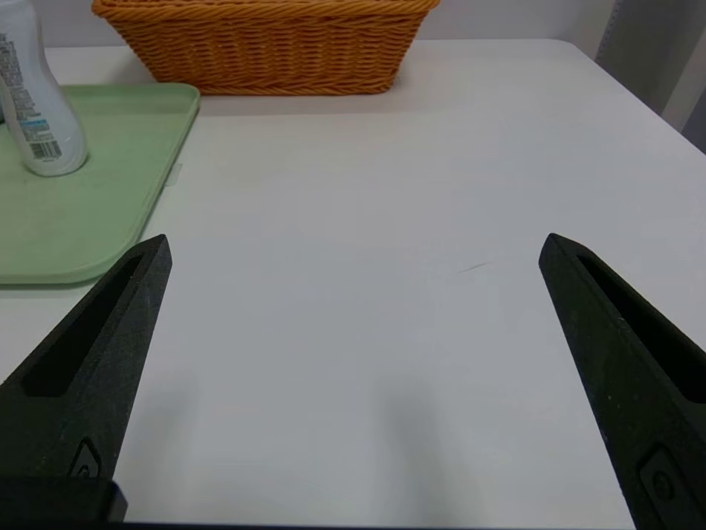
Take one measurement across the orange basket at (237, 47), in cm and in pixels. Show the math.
Actual size ~ 24.1 cm
Opposite edges: (131, 47), (408, 47)
Size in pixels = 408 - 131 = 277 px
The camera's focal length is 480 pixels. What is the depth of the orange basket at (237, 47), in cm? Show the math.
Depth = focal length * actual size / size in pixels = 480 * 24.1 / 277 = 41.8 cm
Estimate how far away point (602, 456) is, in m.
0.19
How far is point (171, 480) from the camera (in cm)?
18.5
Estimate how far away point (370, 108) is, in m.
0.43
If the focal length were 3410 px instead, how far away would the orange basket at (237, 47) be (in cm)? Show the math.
Depth = focal length * actual size / size in pixels = 3410 * 24.1 / 277 = 296.7 cm
